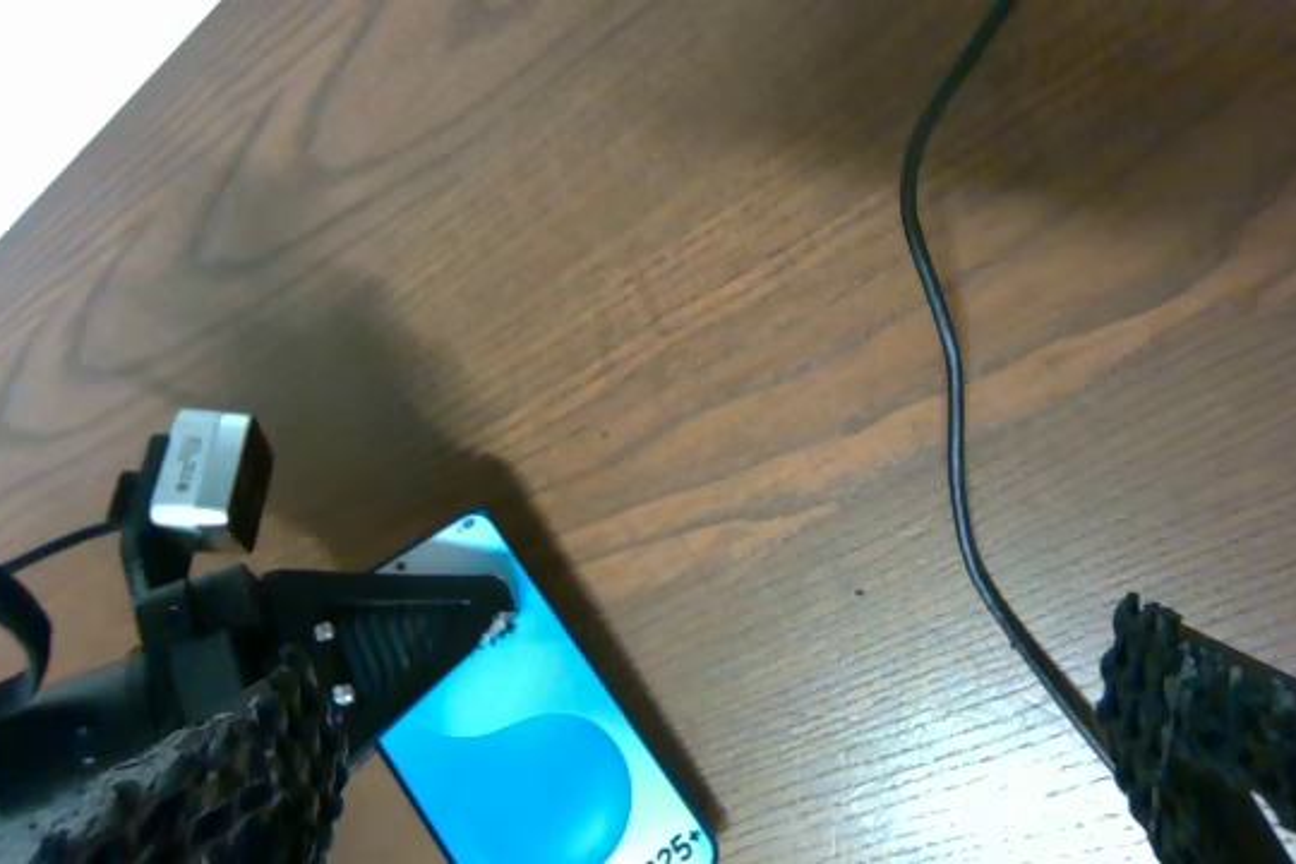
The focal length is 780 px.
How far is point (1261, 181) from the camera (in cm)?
22.0
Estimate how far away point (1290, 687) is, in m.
0.070
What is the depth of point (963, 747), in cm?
25.3
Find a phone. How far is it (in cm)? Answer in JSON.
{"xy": [538, 783], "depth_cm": 29.6}
